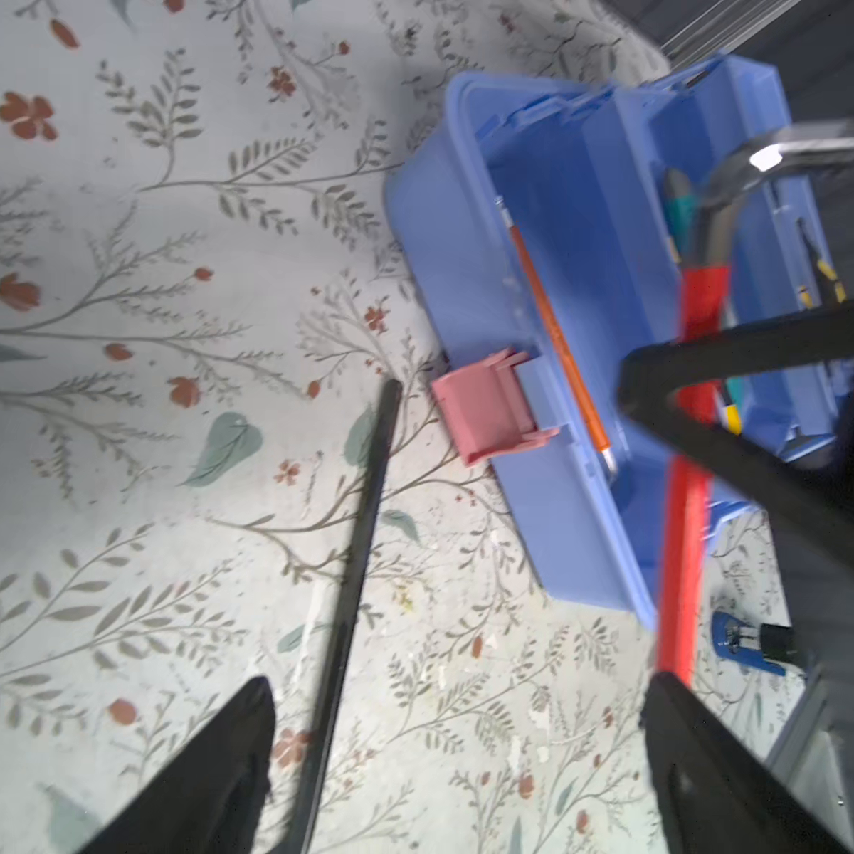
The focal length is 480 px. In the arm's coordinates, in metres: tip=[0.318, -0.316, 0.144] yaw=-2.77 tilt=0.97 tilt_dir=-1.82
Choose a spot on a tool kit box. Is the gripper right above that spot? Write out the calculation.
Tool kit box: pixel (566, 149)
Where the gripper would land: (246, 639)
Gap right in the picture ≈ 0.133 m
Gap up in the picture ≈ 0.247 m
Picture right, in the arm's axes = (cos(yaw), sin(yaw)) = (cos(-2.77), sin(-2.77)) = (-0.932, -0.363)
Picture up, in the arm's axes = (-sin(yaw), cos(yaw)) = (0.363, -0.932)
Move = gap right * picture right + gap up * picture up = 0.133 * (-0.932, -0.363) + 0.247 * (0.363, -0.932) = (-0.034, -0.278) m
New position = tip + move = (0.318, -0.316) + (-0.034, -0.278) = (0.284, -0.594) m
Distance to move = sqrt((-0.034)^2 + (-0.278)^2) = 0.280 m
Lined up (within 0.02 m)? 0.280 >= 0.02, so no
